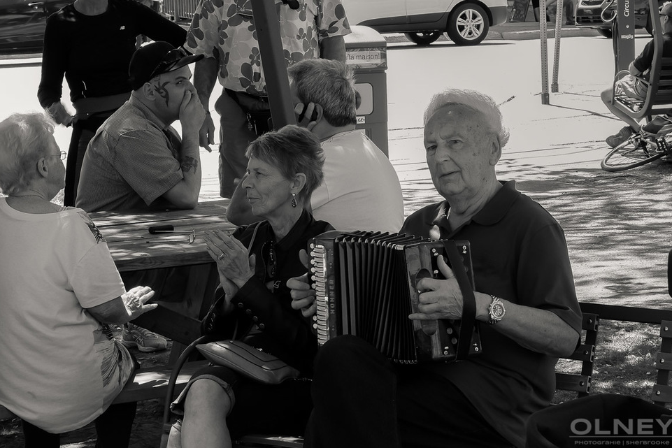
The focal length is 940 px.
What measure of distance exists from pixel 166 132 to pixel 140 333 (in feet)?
4.08

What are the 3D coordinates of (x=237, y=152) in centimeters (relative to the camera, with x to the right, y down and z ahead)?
(-58, -42, 552)

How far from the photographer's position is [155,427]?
4137 mm

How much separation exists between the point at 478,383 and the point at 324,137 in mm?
1359

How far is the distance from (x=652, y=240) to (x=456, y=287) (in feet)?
15.6

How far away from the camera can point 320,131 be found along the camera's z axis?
369 cm

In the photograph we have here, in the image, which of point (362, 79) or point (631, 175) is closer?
point (362, 79)

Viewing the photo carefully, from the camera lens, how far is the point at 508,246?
2762mm

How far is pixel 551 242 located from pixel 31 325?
1.68 meters

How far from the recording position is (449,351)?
254 centimetres

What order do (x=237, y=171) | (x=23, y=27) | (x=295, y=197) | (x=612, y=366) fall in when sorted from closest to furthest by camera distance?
(x=295, y=197), (x=612, y=366), (x=237, y=171), (x=23, y=27)

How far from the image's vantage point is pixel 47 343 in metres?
3.09

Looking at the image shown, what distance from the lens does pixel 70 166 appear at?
5.73 meters

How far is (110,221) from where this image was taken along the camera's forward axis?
163 inches

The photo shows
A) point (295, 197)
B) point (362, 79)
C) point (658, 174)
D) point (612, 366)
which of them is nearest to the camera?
point (295, 197)

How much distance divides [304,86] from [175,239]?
798mm

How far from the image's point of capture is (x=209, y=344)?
10.0 feet

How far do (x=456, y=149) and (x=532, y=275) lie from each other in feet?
1.57

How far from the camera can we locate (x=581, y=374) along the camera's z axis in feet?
10.1

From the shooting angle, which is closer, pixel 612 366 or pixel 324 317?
pixel 324 317

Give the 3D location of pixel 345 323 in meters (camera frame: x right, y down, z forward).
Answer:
(0.03, 0.29, 2.74)

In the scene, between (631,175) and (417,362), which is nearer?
(417,362)

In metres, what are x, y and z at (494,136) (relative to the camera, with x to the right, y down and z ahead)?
(0.50, -0.27, 2.95)
